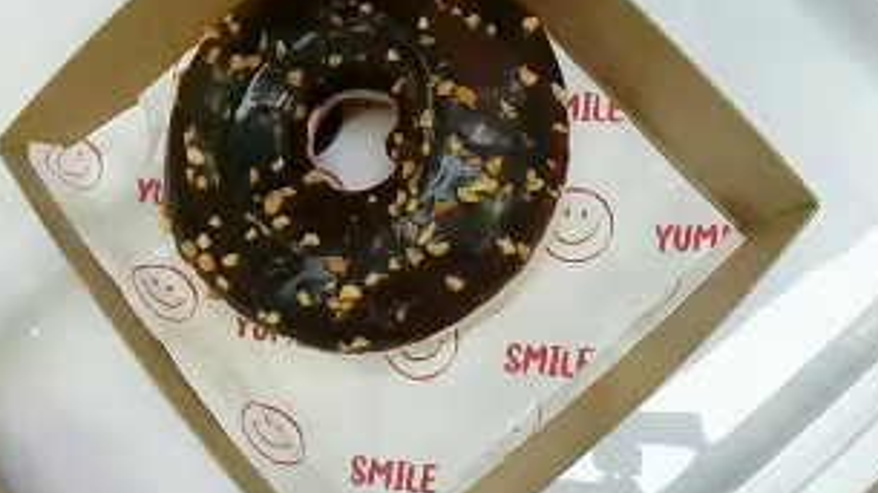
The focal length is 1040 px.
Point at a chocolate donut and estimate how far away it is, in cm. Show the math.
Pixel: (413, 30)
Opposite edges: (168, 149), (565, 149)
Apparent size = 565 − 168 = 397 px
Actual size ≈ 8.8 cm
Depth = focal length × actual size ÷ apparent size = 1040 × 8.8 ÷ 397 = 23.1 cm
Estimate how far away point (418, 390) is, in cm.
23.9
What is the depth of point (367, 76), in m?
0.23
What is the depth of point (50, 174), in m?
0.24
